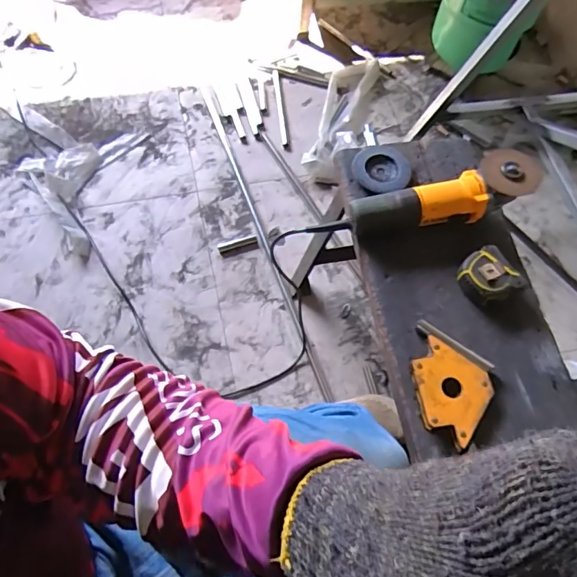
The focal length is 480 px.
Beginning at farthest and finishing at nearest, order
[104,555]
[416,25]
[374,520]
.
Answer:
[416,25] > [104,555] > [374,520]

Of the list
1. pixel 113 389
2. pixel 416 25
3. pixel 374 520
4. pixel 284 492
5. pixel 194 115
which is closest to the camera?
pixel 374 520

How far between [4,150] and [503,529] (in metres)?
1.364

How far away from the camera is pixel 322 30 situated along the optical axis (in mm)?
1435

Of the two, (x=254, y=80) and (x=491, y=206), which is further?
(x=254, y=80)

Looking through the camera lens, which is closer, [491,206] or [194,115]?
[491,206]

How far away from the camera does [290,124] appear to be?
130.5 cm

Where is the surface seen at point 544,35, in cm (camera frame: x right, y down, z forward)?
(78.8, -77.9, 149.1)

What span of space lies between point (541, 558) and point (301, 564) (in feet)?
0.292

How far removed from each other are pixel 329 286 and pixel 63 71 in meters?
0.896

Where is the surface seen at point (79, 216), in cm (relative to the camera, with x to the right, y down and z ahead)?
(-49.0, -16.8, 113.8)

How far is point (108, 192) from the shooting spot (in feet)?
3.904

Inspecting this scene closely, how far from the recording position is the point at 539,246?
123.3cm

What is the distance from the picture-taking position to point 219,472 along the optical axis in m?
0.224

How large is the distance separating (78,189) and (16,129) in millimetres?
238

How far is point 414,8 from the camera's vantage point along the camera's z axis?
1.429m

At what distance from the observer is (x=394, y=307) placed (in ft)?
2.339

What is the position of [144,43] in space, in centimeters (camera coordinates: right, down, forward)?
(-42.1, -71.9, 141.9)

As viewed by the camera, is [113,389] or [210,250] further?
[210,250]

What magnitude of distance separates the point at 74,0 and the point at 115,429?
148.4 centimetres

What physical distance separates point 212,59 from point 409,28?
600 mm

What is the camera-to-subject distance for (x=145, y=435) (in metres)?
0.261

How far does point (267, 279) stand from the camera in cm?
113.4
